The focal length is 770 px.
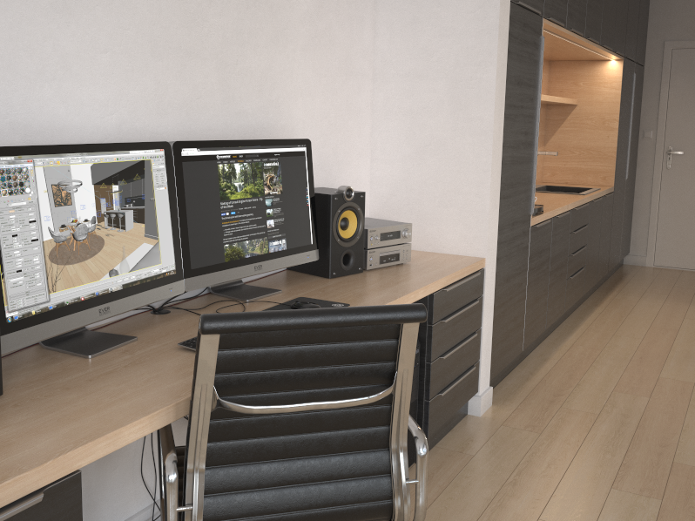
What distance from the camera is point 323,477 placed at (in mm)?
1723

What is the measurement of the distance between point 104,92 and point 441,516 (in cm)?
179

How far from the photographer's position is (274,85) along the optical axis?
2.92m

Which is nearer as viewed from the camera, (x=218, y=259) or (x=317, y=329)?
(x=317, y=329)

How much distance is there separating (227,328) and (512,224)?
8.62ft

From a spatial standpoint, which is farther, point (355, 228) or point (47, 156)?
point (355, 228)

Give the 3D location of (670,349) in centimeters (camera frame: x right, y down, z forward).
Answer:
(198, 55, 479)

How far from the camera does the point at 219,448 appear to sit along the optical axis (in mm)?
1639

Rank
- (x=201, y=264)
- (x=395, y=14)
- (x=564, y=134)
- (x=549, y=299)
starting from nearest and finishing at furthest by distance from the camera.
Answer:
1. (x=201, y=264)
2. (x=395, y=14)
3. (x=549, y=299)
4. (x=564, y=134)

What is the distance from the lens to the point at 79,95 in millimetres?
2093

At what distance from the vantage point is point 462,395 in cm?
342

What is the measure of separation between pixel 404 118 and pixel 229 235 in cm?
138

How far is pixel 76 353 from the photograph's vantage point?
1967mm

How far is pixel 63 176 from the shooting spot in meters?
1.89

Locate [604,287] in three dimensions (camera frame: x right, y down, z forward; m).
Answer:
(2.17, 0.22, 6.56)

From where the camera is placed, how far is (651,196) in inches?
293

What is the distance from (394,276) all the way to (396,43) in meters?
1.18

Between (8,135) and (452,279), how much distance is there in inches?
71.8

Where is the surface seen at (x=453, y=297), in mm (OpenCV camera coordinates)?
(434, 151, 3186)

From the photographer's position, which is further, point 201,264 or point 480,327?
point 480,327

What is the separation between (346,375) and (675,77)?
6612mm

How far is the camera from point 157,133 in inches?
93.8

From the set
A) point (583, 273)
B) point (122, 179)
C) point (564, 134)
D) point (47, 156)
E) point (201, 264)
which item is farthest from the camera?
point (564, 134)
